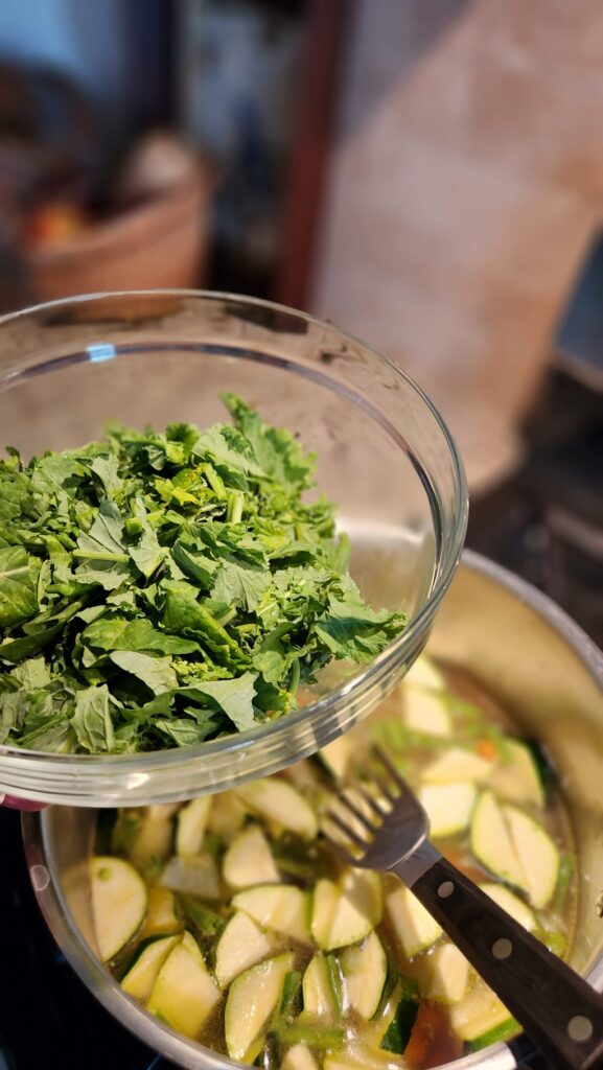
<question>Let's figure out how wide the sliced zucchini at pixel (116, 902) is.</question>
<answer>~2.4 cm</answer>
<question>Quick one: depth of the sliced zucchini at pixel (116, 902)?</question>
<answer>~53.3 cm</answer>
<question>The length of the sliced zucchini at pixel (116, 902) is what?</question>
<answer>~4.4 cm</answer>
